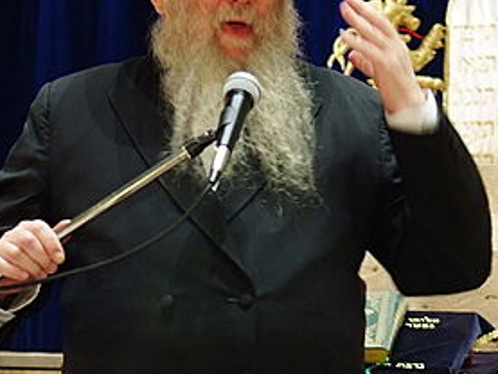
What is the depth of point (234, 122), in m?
2.604
